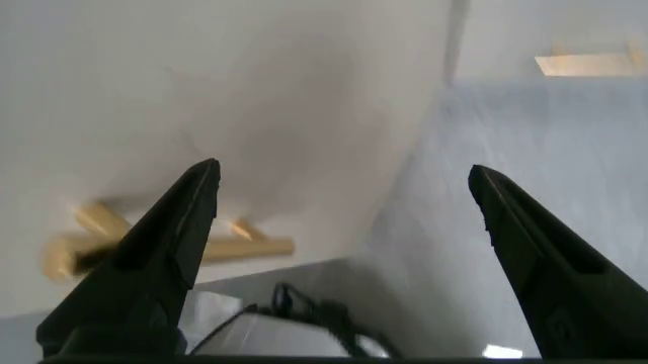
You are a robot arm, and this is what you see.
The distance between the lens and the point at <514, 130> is 0.724 meters.
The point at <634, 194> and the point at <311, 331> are 0.679 meters apart.
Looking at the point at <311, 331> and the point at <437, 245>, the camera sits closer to the point at <311, 331>.
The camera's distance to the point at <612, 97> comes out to 0.683 meters.
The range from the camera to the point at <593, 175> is 0.669 meters.
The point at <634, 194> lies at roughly 0.646 meters from the camera.
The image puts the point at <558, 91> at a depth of 0.714 meters.
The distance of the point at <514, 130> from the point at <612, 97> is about 0.195 meters.
